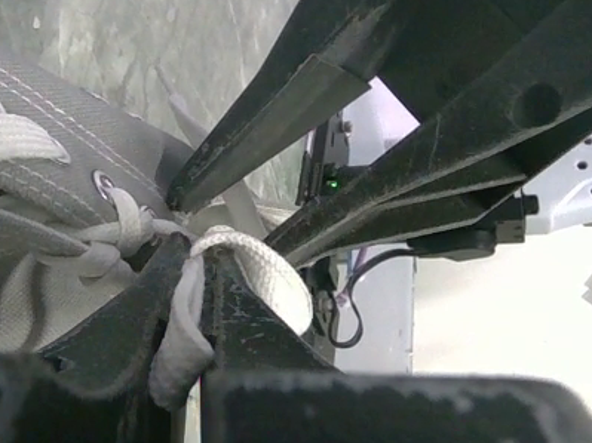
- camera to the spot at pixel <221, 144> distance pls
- 152 millimeters
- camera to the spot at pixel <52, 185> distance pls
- 114 millimeters
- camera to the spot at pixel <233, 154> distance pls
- 156 millimeters
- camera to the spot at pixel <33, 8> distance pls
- 196 millimeters
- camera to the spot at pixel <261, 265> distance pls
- 131 millimeters
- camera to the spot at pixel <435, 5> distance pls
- 162 millimeters
